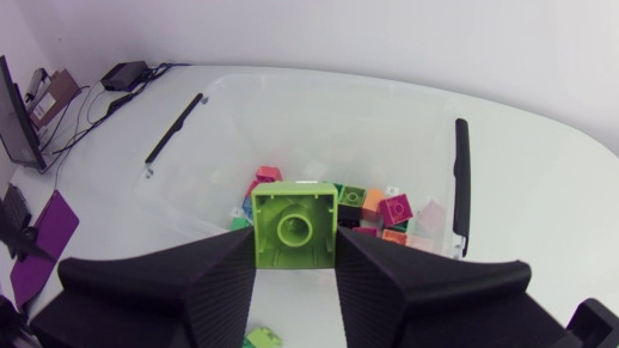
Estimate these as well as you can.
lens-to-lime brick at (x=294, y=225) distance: 105 millimeters
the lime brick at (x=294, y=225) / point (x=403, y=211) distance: 237 millimeters
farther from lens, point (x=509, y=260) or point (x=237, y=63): point (x=237, y=63)
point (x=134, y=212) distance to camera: 438 millimeters
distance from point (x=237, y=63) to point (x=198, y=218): 471 millimeters
